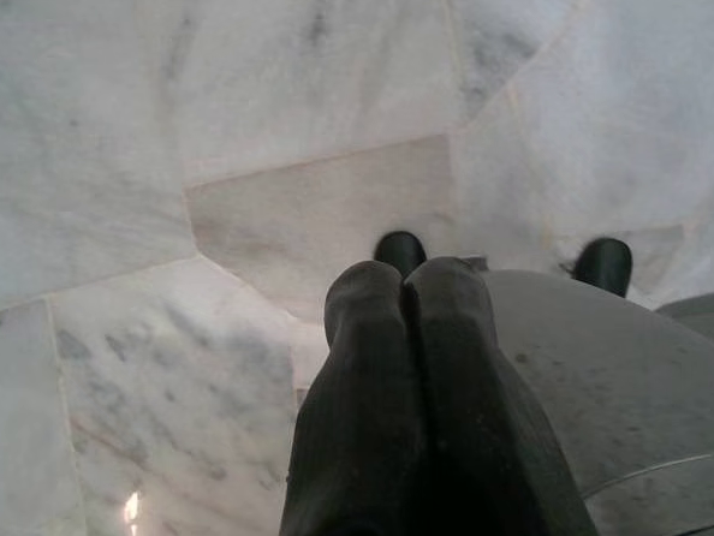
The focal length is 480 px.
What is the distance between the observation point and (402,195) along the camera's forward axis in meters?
0.602

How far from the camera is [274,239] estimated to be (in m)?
0.617

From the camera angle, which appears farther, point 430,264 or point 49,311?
point 49,311

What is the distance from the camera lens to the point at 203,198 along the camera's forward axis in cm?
61.4

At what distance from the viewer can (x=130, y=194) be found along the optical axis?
2.032ft

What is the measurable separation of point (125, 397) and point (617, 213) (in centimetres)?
68.1

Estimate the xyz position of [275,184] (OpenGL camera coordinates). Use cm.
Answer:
(-10.0, 10.3, -60.7)

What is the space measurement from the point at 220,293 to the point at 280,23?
34.1 centimetres

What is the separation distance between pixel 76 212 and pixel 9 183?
0.302 feet

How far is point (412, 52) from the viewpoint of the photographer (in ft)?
1.905

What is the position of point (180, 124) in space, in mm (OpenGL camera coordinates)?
(-218, 178, -604)

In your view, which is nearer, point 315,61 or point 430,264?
point 430,264

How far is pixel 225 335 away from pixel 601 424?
1.917 feet

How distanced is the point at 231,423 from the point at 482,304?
639mm

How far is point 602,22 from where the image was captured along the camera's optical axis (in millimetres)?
569

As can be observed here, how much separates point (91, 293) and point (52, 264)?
0.203 feet

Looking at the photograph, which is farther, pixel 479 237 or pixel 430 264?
pixel 479 237

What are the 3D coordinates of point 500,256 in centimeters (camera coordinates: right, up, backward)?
(18.1, 1.4, -60.5)

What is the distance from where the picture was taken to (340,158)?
1.966 ft

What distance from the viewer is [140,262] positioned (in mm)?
629

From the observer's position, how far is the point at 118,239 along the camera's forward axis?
2.056 feet
